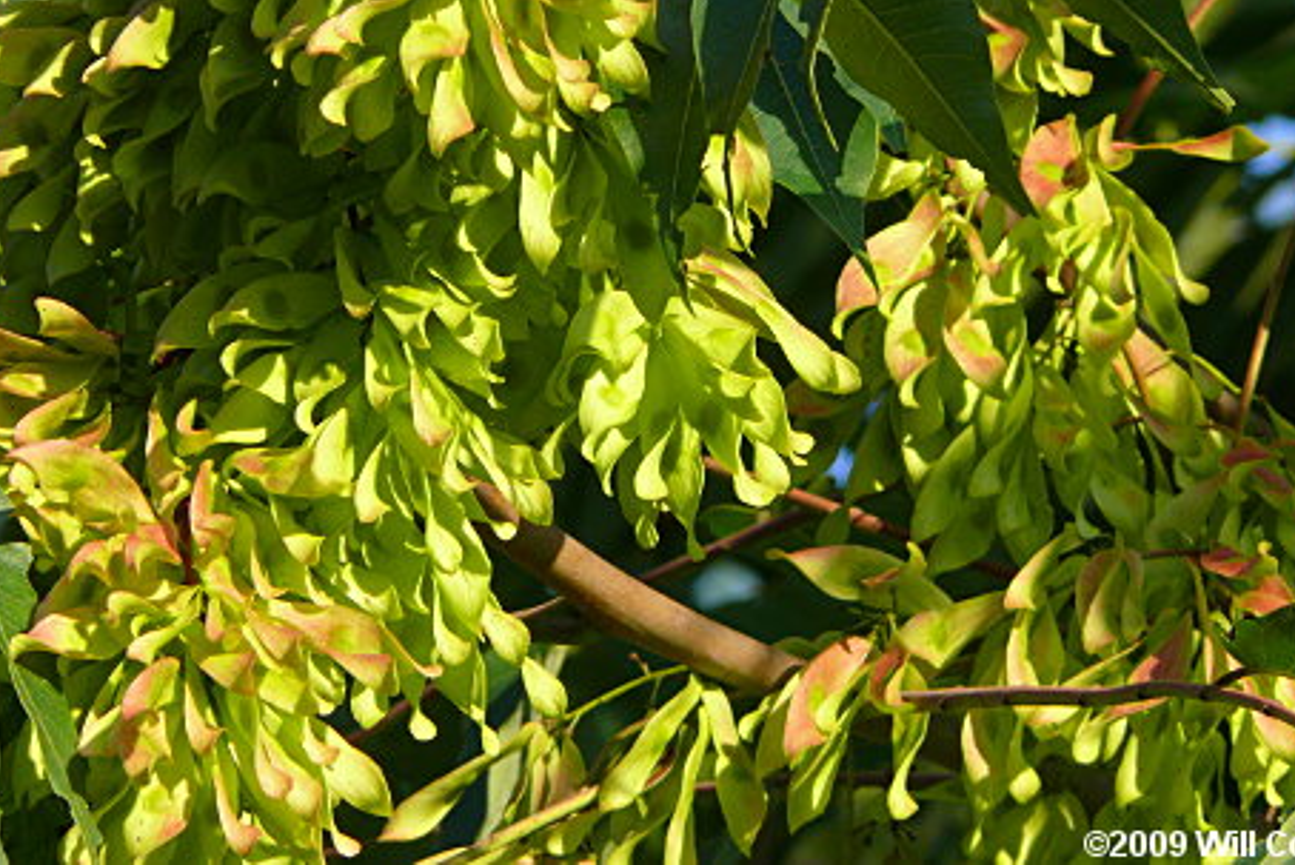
Question: distance from camera to the twig @ (631, 603)?
Answer: around 88.0 centimeters

Question: How much jaw opening does the twig @ (631, 603) require?
Answer: around 1.4 centimeters

